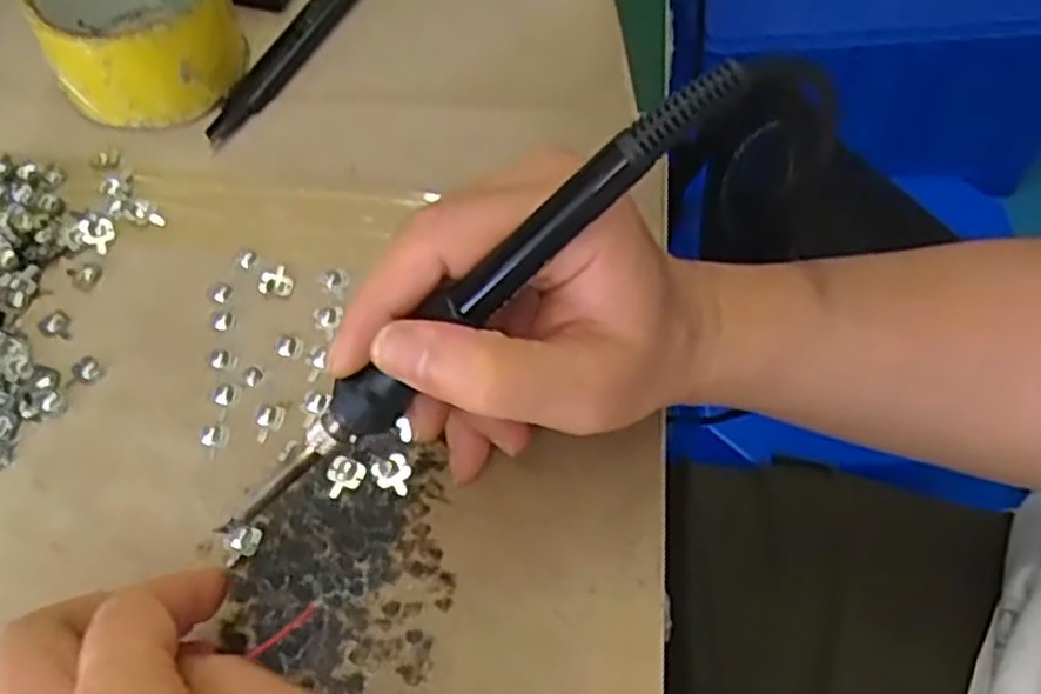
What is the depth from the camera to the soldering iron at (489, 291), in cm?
25.5
